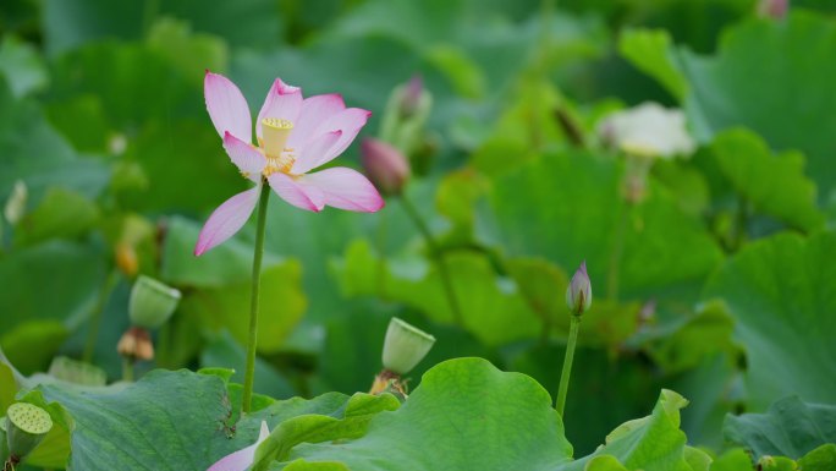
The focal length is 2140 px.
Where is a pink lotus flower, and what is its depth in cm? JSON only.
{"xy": [285, 152], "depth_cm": 271.4}
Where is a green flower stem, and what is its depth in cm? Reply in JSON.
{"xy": [256, 296], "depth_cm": 272.5}
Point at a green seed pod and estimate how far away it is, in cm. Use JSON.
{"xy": [26, 428], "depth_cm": 267.5}
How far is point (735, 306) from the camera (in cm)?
375.4
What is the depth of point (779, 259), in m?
3.742
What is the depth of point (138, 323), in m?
3.303
